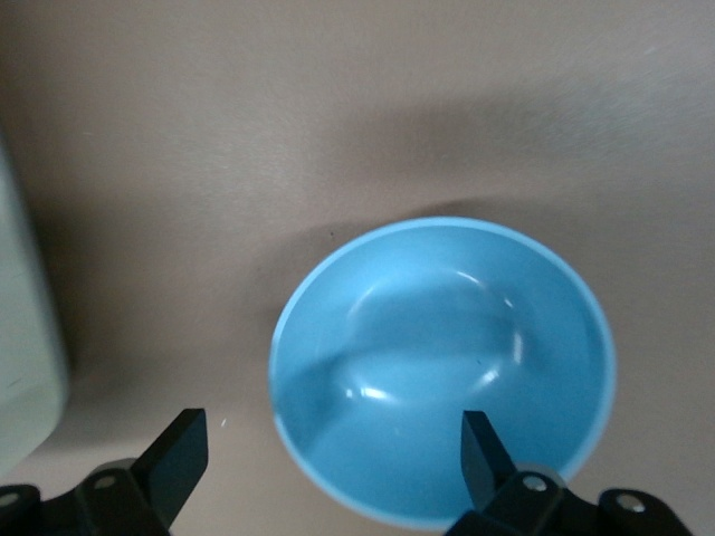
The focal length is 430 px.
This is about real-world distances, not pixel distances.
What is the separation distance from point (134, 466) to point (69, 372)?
5.56 inches

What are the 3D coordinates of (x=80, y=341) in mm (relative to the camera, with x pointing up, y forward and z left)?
(-35, 222, 145)

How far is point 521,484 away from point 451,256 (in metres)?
0.105

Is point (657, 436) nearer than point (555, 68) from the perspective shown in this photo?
No

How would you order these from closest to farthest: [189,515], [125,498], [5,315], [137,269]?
[125,498], [5,315], [137,269], [189,515]

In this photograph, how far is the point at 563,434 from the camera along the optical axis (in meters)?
0.177

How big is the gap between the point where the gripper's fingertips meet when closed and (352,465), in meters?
0.033

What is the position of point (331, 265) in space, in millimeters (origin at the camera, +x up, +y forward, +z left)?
(3, 181, 12)

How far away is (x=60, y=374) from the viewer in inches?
8.31

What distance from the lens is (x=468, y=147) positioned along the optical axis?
7.46 inches

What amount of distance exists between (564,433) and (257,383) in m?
0.145

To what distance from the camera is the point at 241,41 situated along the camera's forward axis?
0.183m

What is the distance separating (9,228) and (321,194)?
135 mm

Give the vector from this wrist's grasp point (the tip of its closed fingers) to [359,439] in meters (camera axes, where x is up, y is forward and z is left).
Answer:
(-0.014, 0.034, -0.009)

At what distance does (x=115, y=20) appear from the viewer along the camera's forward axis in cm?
18.2

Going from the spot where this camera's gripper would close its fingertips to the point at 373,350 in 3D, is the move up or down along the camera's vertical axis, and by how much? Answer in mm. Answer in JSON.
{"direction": "up", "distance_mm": 26}

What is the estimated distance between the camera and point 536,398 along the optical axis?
19.1 centimetres

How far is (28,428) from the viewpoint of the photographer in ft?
0.634

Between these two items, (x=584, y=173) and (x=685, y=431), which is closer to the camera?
(x=584, y=173)

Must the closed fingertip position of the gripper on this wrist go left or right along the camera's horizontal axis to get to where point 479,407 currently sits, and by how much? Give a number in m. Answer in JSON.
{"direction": "right", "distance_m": 0.066}

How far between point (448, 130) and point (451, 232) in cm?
4.5

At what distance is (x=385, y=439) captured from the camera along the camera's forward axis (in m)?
0.201

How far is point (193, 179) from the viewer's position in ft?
0.650

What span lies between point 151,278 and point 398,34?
16.0cm

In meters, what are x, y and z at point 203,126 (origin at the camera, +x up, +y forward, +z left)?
(0.065, 0.192, 0.070)

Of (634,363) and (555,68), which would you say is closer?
(555,68)

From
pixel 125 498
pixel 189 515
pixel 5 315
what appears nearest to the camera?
pixel 125 498
